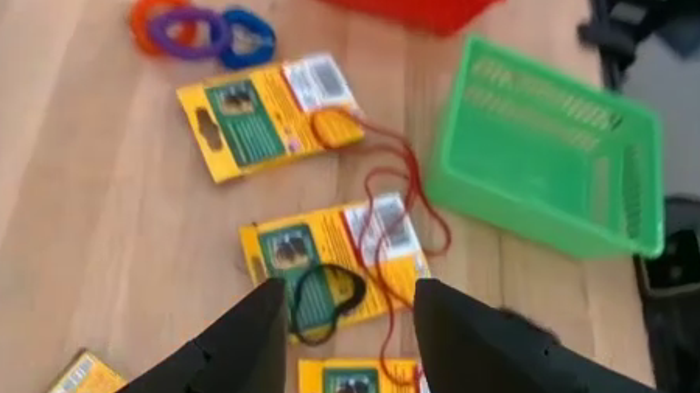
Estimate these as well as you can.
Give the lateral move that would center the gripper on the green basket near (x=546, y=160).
Should be 17.0 cm right.

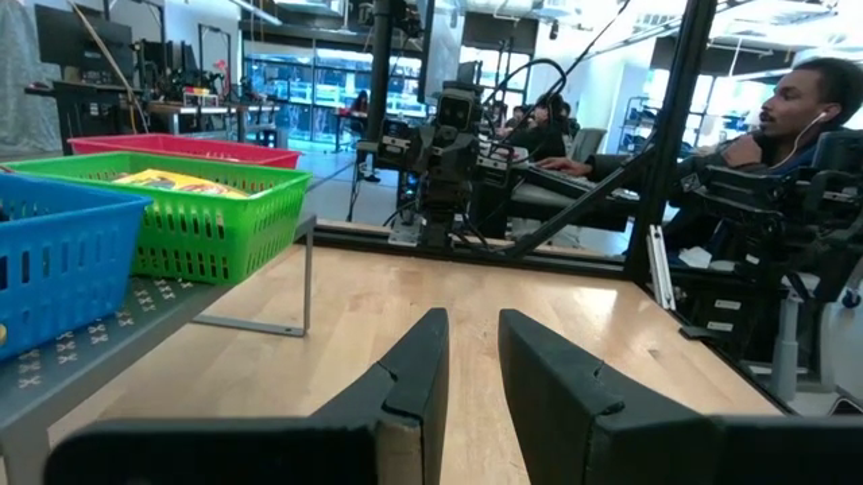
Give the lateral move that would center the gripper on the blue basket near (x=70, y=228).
Should be 15.9 cm left.

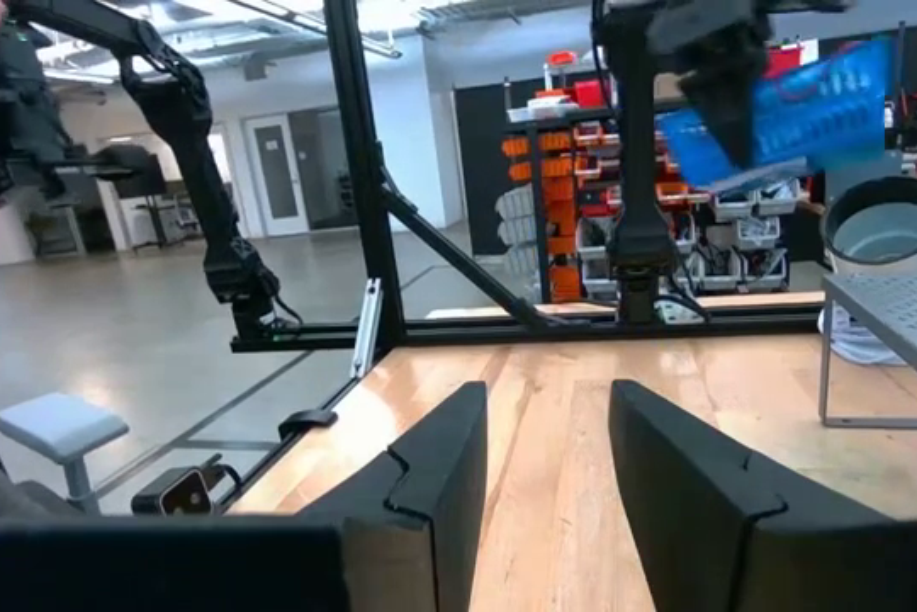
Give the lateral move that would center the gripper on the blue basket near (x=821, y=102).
Should be 21.2 cm right.

